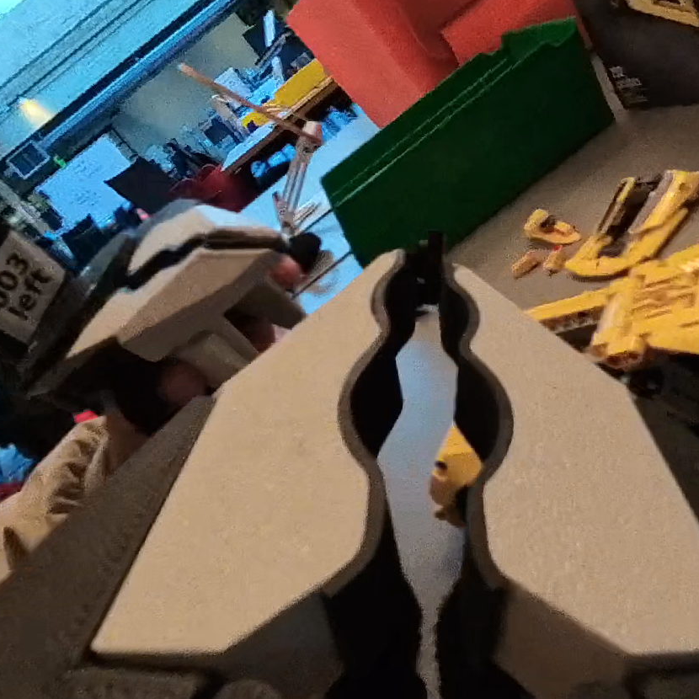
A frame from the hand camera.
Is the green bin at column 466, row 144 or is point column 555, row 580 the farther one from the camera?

Between the green bin at column 466, row 144 and point column 555, row 580, the object deeper in the scene is the green bin at column 466, row 144.

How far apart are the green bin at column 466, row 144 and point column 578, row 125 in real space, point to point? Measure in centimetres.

From the green bin at column 466, row 144 to point column 578, row 125 it is 11.4 cm.

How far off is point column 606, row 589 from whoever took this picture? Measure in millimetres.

Along the camera's viewing axis, point column 606, row 589 is 67 mm out.

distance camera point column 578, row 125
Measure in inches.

From the viewpoint of this photo, point column 578, row 125 is 24.3 in away.

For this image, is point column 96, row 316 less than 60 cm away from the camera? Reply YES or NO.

YES.

